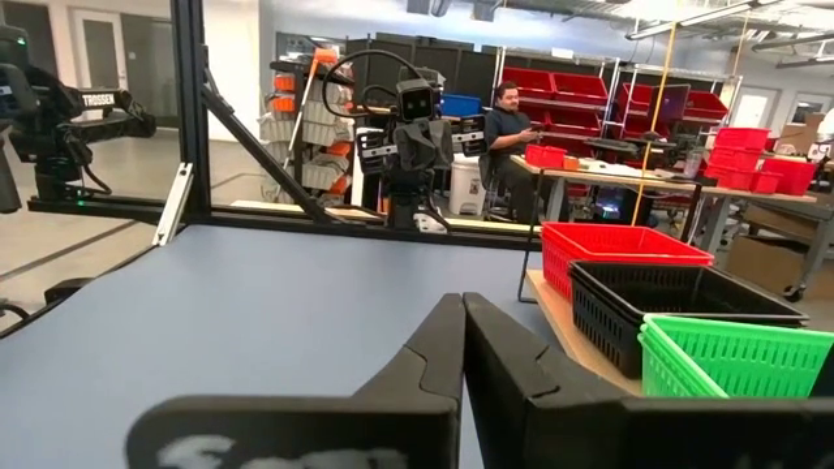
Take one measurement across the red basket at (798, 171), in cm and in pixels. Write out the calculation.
Actual span ≈ 18.9 cm
Edges: (785, 193), (790, 160)
Span in pixels = √((790 - 785)² + (193 - 160)²) = 33 px
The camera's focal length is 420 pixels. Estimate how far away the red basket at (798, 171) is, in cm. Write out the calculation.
Distance = focal length · actual span / span in pixels = 420 · 18.9 / 33 = 240.5 cm
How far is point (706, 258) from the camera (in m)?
0.42
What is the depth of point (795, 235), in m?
2.77
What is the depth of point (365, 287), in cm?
54.5
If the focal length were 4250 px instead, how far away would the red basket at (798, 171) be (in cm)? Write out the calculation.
Distance = focal length · actual span / span in pixels = 4250 · 18.9 / 33 = 2434.1 cm
